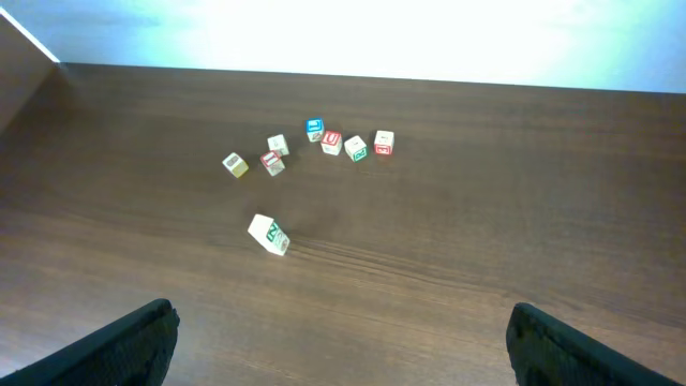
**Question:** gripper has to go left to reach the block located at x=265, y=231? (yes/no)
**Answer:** yes

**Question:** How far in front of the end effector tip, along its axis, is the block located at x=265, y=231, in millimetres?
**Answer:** 367 mm

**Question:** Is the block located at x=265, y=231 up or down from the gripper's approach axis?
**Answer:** down

